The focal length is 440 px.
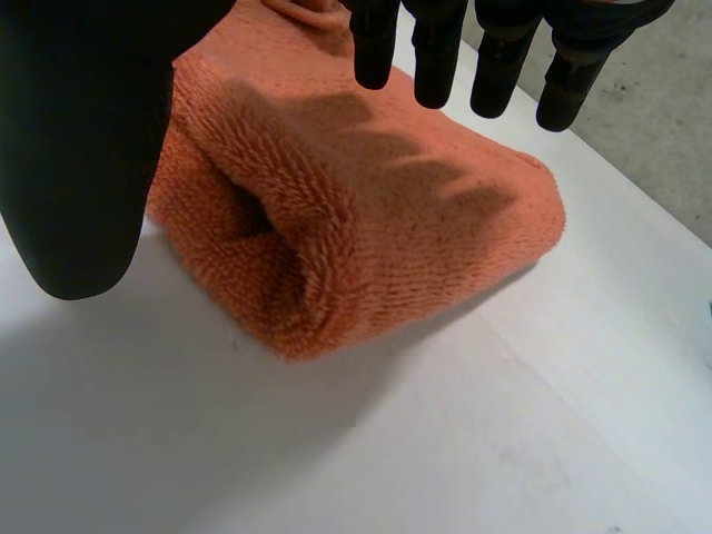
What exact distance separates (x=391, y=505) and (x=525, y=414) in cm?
6.6

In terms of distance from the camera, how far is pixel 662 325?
0.910ft

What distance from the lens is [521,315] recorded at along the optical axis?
0.656 feet

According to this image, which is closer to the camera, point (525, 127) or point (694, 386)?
point (694, 386)

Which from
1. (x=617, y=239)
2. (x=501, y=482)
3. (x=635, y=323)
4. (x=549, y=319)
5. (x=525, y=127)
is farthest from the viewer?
(x=525, y=127)

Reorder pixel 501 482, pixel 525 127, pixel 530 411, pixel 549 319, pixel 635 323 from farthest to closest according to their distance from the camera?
pixel 525 127, pixel 635 323, pixel 549 319, pixel 530 411, pixel 501 482

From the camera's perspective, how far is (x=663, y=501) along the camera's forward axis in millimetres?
164

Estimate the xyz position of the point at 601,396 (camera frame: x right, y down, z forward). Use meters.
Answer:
(0.109, 0.058, 0.190)

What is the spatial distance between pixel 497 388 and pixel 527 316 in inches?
2.15

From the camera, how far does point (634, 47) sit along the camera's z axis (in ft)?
1.817

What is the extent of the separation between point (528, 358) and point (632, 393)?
6.7 cm

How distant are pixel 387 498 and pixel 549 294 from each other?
0.149 m

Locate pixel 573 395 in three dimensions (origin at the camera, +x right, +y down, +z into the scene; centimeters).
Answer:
(9.2, 5.5, 18.0)

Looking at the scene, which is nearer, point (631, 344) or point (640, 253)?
point (631, 344)

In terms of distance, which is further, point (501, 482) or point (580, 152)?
point (580, 152)

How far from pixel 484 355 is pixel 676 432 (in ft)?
0.372

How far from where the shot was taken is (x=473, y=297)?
18.8cm

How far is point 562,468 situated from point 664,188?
57.7 centimetres

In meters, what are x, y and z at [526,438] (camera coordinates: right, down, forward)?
(0.061, 0.061, 0.151)

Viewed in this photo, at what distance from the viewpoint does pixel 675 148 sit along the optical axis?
1.837 feet

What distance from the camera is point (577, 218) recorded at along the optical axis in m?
0.332

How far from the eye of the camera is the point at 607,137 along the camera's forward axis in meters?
0.599

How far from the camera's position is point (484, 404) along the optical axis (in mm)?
152
